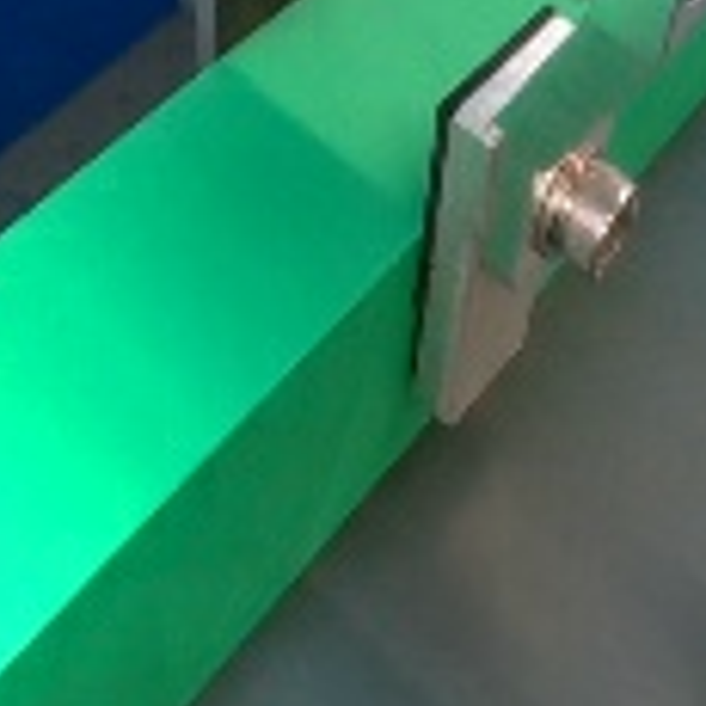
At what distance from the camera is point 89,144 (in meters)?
0.192

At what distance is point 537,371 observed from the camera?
16.0cm

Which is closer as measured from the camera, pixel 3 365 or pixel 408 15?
pixel 3 365

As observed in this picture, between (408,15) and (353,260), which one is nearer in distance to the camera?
(353,260)

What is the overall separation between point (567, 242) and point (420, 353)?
0.094ft

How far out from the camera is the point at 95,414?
11.8cm

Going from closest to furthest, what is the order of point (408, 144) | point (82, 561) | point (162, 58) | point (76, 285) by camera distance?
point (82, 561) → point (76, 285) → point (408, 144) → point (162, 58)

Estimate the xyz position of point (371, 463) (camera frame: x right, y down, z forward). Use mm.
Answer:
(3, 12, 142)

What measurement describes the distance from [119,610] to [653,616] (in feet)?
0.243

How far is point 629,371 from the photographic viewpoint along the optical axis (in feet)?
0.527

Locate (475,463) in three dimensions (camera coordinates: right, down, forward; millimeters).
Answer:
(19, 13, 150)

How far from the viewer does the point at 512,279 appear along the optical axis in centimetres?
13.5

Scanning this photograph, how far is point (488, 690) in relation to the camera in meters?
0.129

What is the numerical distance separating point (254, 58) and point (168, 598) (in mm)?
68

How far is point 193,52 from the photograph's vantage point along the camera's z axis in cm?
20.9

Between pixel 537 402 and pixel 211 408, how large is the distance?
6.0 cm

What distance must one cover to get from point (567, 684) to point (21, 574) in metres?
0.073

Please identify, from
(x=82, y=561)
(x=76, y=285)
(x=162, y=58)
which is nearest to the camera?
(x=82, y=561)

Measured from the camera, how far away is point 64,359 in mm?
121

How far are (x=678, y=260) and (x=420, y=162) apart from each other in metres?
0.056

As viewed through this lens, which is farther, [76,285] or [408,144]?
[408,144]

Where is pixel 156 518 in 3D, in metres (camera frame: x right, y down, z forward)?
(-0.023, 0.015, 0.113)

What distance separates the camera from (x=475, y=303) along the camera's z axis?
14.0 centimetres
